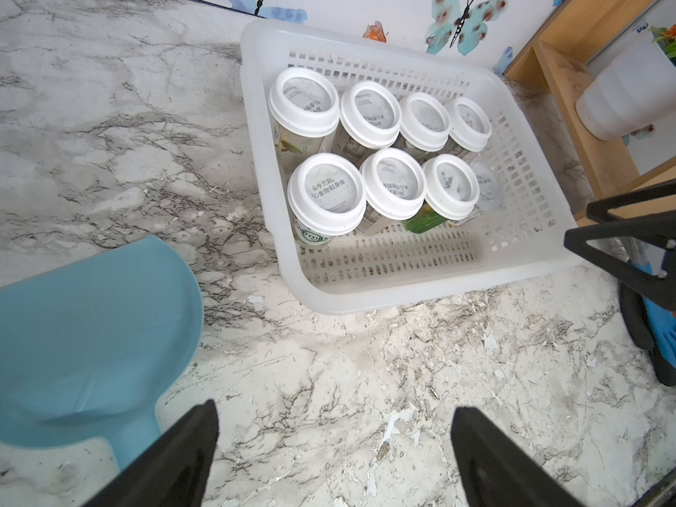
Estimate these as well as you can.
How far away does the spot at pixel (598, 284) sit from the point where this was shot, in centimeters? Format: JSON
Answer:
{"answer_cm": 49.5}
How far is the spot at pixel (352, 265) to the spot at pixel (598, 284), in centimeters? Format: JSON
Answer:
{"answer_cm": 46.7}
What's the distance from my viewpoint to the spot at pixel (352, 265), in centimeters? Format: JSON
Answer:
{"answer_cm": 32.3}
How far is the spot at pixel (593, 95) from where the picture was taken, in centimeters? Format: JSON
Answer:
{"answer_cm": 50.1}
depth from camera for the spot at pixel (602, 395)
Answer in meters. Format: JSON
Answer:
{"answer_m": 0.403}
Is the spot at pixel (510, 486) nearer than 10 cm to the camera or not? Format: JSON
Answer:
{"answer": true}
